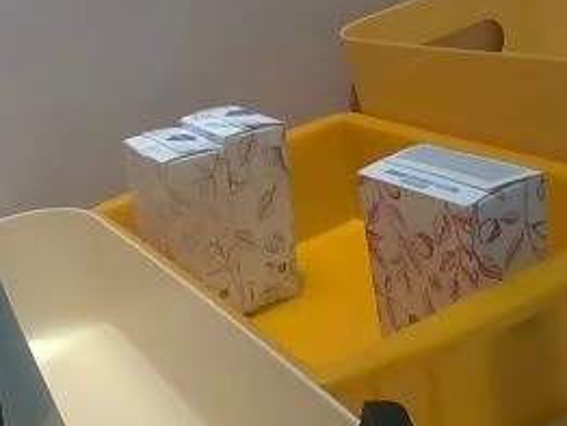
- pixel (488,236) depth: 31.0 centimeters
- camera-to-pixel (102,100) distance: 48.5 centimeters
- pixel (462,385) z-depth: 31.4 centimeters
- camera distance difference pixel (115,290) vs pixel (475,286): 13.0 centimeters
